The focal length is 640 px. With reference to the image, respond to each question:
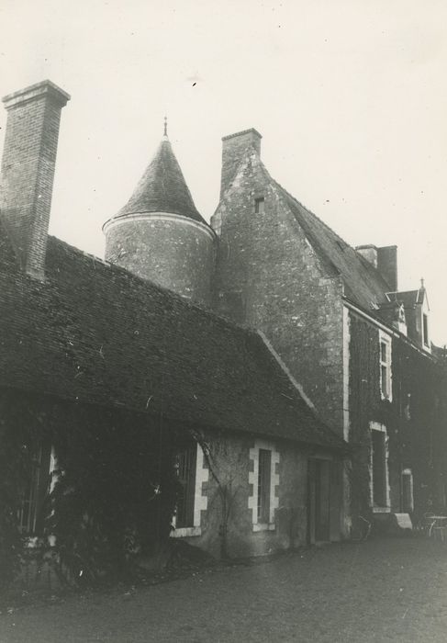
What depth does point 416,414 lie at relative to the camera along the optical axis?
2175 cm

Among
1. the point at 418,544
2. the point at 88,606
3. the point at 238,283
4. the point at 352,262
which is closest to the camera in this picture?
the point at 88,606

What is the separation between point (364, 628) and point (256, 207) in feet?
47.1

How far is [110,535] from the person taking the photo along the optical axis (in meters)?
9.80

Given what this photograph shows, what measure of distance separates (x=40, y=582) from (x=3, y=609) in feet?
3.70

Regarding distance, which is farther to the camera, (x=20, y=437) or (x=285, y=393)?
(x=285, y=393)

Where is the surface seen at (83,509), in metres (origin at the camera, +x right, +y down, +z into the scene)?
(-2.04, 2.74, 9.41)

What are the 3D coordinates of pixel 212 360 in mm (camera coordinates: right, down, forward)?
(-247, 876, 14445)

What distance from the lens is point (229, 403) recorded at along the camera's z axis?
13.2 metres

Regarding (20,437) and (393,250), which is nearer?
(20,437)

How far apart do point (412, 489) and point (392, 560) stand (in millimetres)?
8594

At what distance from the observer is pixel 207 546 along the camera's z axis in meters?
12.0

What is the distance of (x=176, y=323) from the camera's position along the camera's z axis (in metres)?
14.4

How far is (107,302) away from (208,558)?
5.20m

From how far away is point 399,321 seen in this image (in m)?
20.9

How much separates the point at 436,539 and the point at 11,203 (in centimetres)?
1402

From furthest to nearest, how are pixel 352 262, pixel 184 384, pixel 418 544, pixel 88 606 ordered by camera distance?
pixel 352 262, pixel 418 544, pixel 184 384, pixel 88 606

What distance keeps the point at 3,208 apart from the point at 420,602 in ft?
31.7

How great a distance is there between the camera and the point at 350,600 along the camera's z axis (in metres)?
8.77

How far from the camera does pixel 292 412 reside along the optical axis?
612 inches

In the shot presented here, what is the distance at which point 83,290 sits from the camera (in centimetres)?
1234

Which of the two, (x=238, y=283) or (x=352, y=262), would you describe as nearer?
(x=238, y=283)

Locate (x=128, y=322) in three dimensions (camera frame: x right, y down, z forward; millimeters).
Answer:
(-1877, 27, 12648)
